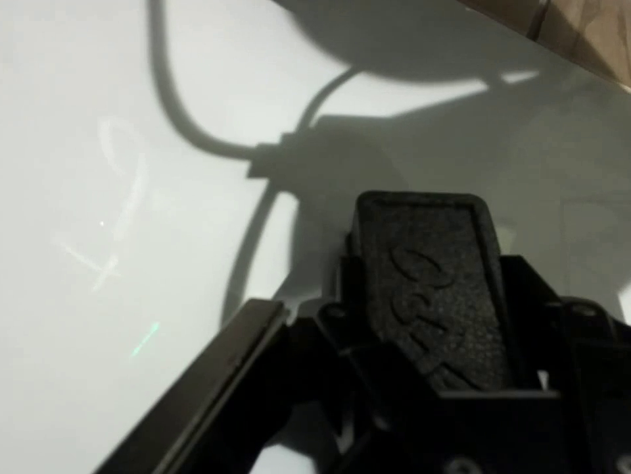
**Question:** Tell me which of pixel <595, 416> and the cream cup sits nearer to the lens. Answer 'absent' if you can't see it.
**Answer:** absent

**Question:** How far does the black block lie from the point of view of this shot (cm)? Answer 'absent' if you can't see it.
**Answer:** about 15.9 centimeters

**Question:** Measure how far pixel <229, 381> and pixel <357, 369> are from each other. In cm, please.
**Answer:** about 2.6 centimeters

